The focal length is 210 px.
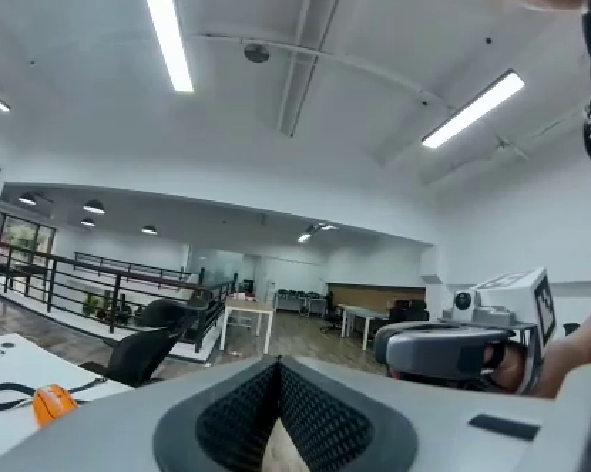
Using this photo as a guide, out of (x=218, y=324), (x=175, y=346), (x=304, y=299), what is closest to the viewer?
(x=175, y=346)

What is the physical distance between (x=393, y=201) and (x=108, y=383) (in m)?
3.88

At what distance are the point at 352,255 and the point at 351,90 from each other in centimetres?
438.4

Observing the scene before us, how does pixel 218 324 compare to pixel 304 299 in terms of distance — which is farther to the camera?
pixel 304 299

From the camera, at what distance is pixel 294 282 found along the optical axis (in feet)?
19.04

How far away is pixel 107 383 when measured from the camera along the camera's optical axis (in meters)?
0.47

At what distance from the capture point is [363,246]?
5.79 metres

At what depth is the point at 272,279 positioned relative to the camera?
5.70 meters

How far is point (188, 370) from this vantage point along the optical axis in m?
2.02

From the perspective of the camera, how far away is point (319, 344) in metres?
4.12

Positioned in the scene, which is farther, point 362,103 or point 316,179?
point 316,179

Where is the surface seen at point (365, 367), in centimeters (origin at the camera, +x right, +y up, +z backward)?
(117.6, -211.6, -306.0)

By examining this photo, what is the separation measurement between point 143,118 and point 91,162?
1.12 meters

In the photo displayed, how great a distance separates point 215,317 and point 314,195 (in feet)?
9.57

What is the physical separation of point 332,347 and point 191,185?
12.979 feet

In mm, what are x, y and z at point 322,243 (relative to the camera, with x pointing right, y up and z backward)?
(688, -193, -5419)

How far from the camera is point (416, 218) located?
3.46 meters

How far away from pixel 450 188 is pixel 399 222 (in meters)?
1.19

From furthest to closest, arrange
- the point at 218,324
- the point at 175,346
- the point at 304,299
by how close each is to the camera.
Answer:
the point at 304,299
the point at 218,324
the point at 175,346

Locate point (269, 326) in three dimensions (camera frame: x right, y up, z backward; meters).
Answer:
(-0.406, -1.483, -3.294)

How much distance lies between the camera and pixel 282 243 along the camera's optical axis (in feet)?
16.79

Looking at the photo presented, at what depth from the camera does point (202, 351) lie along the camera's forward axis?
98.78 inches

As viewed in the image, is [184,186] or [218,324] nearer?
[184,186]
